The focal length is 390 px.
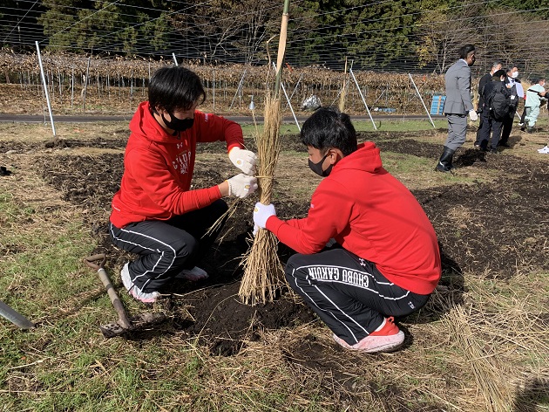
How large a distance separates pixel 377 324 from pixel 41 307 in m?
1.95

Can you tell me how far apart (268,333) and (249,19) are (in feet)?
70.4

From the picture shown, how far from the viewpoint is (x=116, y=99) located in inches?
730

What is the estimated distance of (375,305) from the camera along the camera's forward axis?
6.89ft

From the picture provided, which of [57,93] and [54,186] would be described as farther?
[57,93]

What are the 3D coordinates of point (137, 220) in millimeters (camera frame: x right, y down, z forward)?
(-831, 87, 2389)

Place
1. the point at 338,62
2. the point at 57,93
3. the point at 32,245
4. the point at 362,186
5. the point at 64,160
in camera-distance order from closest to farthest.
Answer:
the point at 362,186
the point at 32,245
the point at 64,160
the point at 57,93
the point at 338,62

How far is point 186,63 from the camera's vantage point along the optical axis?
70.5 ft

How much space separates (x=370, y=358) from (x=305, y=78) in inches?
757

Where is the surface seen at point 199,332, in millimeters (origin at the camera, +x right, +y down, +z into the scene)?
(-421, 712, 2230)

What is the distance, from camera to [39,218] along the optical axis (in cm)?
358

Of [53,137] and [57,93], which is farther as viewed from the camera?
[57,93]

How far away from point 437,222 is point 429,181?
6.89 ft

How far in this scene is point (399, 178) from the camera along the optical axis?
19.9 feet

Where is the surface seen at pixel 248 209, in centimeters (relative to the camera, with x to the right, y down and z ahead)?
(-27, 3, 408)

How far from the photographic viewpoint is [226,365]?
6.62ft

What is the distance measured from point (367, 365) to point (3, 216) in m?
3.31

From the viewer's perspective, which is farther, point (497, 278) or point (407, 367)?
point (497, 278)

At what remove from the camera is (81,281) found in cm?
262

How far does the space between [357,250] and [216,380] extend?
3.18ft

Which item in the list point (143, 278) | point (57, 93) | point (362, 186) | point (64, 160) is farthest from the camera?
point (57, 93)

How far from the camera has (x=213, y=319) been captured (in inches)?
91.7

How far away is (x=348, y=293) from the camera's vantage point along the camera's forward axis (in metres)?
2.11
